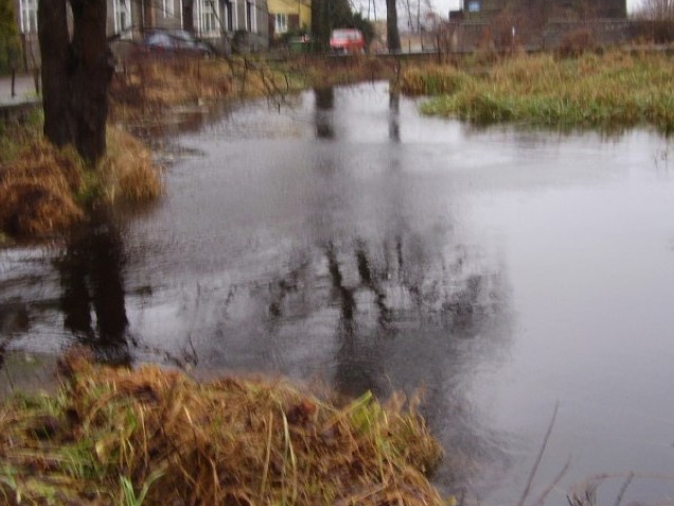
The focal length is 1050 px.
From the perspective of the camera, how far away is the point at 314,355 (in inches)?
241

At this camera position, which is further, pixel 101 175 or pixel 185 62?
pixel 185 62

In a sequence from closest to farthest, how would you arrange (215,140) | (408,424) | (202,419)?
(202,419), (408,424), (215,140)

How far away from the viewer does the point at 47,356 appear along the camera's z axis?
5.67 metres

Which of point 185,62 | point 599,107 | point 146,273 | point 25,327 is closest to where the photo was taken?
point 25,327

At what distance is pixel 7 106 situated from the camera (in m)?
14.2

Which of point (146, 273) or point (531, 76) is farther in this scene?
point (531, 76)

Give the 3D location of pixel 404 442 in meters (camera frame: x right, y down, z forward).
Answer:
(0.29, 0.82, 4.60)

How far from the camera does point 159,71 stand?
27273mm

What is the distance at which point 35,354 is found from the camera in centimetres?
578

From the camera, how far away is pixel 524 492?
4.37 m

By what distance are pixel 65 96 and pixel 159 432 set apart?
8708 millimetres

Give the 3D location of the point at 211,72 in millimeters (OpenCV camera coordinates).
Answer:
(-3355, -4813, 27959)

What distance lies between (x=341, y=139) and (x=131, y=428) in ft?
45.3

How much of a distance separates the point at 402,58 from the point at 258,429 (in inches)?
1272

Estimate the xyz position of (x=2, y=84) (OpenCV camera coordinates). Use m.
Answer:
(-8.12, -4.09, 25.35)

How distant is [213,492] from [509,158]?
11.8 meters

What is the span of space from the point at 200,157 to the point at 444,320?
29.1 feet

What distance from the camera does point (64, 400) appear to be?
4330mm

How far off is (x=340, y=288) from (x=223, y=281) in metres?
0.90

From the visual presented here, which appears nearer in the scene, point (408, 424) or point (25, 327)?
point (408, 424)

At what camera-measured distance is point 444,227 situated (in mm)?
9816

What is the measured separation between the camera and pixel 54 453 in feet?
12.3
